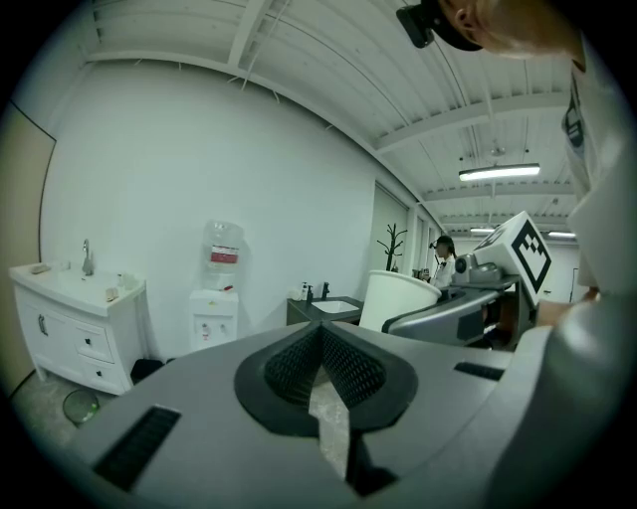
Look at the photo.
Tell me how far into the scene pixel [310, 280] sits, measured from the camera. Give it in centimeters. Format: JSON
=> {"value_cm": 148.2}
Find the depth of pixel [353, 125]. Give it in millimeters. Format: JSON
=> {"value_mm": 1499}
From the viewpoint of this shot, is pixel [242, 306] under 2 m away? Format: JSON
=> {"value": true}
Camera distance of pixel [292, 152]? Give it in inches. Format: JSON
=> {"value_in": 50.7}
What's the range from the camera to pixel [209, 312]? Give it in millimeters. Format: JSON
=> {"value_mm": 733}
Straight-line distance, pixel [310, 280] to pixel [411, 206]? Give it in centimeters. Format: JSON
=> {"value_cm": 308.4}
